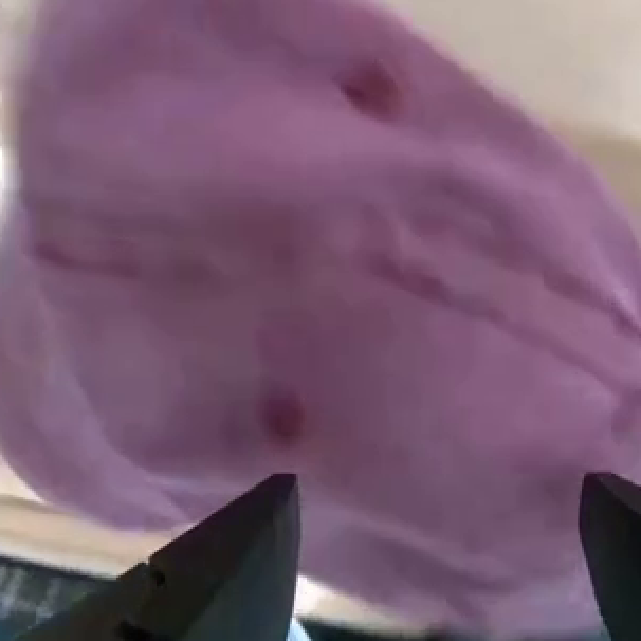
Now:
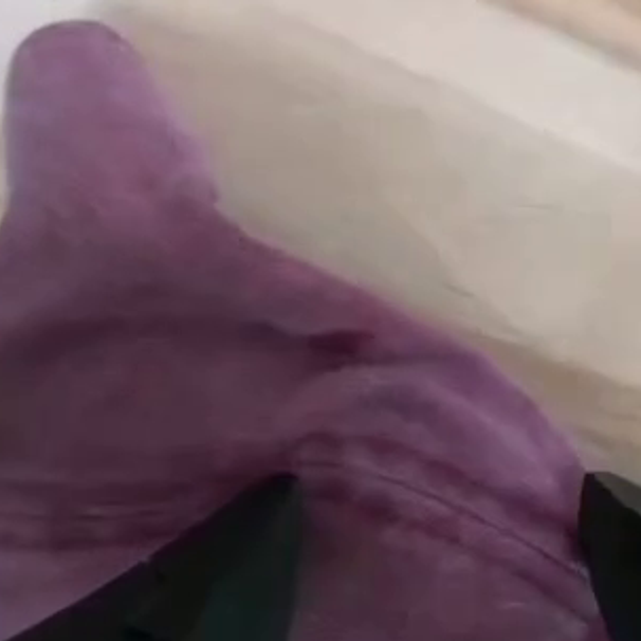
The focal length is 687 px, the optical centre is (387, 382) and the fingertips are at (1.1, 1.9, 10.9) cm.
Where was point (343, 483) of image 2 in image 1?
[389, 253]
